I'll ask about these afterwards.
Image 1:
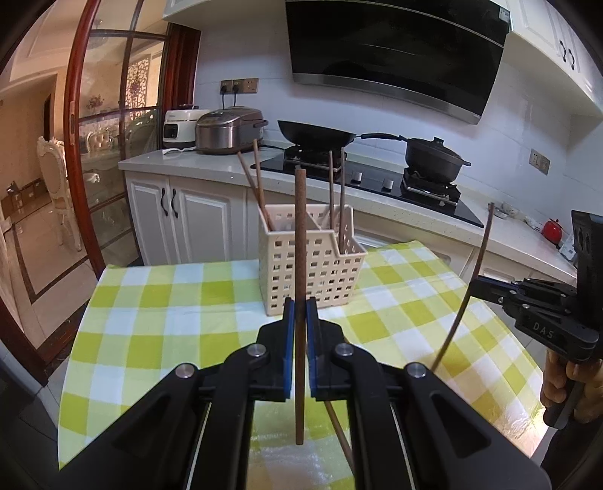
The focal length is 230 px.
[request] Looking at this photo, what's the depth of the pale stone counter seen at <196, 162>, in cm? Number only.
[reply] 78.3
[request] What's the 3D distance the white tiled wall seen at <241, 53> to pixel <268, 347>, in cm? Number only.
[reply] 148.4
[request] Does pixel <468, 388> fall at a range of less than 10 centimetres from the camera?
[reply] No
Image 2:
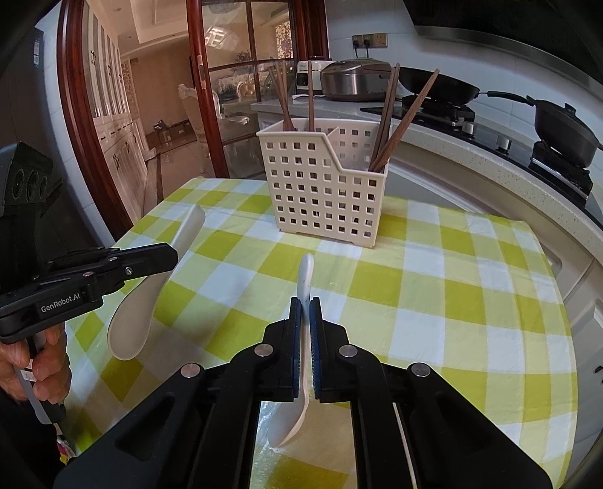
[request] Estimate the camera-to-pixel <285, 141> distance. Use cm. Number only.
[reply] 23.4
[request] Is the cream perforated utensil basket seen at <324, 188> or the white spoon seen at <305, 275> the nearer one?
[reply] white spoon
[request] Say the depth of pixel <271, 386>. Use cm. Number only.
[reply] 6.6
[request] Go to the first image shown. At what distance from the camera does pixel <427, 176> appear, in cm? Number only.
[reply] 70.3
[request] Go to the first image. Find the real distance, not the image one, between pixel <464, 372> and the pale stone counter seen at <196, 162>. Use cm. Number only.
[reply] 99.1
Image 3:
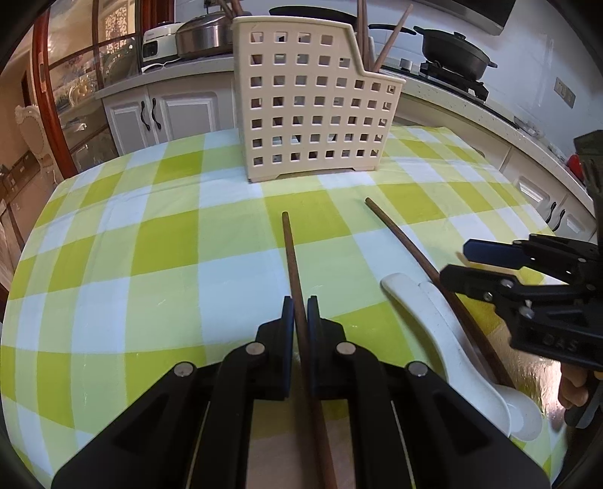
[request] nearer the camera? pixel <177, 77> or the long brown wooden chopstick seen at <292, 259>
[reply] long brown wooden chopstick seen at <292, 259>
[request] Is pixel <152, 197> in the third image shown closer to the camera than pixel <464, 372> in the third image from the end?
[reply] Yes
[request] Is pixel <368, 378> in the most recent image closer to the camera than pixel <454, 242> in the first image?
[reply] Yes
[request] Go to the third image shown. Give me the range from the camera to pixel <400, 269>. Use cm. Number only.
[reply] 15.5
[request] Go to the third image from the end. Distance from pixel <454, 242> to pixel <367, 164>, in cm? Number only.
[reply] 63.1
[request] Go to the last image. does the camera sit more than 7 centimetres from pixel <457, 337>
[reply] Yes
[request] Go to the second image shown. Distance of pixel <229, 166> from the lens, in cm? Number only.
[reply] 142.2
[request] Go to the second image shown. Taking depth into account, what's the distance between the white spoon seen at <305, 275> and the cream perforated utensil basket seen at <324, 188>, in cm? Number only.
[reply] 14.5
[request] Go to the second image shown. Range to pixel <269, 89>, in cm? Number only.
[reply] 125.2
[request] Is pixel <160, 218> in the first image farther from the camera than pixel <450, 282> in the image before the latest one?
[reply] Yes
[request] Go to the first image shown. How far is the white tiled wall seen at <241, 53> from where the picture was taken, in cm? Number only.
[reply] 95.1
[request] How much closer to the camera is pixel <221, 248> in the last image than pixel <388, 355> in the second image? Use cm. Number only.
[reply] 3.1
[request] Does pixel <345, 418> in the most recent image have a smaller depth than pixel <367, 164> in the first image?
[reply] Yes
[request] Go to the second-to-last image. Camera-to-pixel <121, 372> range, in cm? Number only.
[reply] 17.6
